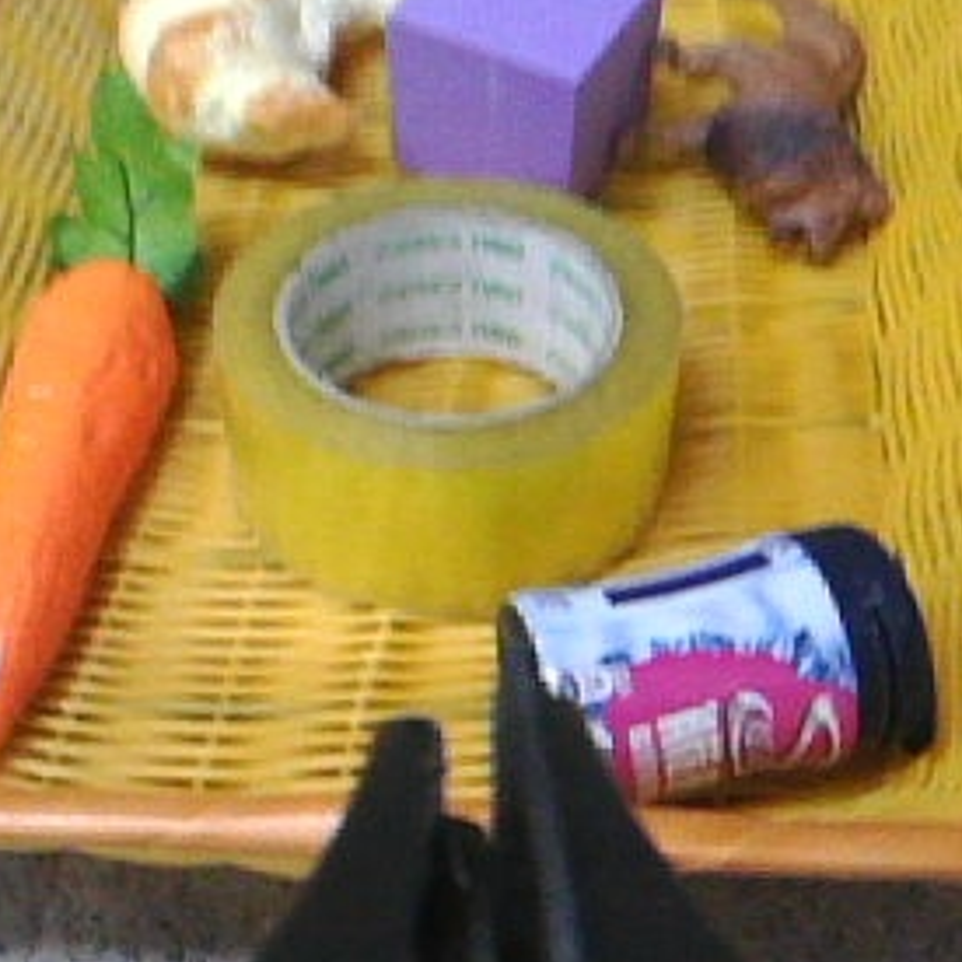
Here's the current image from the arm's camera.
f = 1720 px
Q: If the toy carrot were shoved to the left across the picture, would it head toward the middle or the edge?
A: The edge
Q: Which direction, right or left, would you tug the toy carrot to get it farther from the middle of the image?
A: Left
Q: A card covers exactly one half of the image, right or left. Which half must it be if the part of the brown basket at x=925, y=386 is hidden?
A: Right
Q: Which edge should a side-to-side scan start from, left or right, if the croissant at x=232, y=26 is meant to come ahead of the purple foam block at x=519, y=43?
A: Left
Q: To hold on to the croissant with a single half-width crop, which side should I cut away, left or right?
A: Right
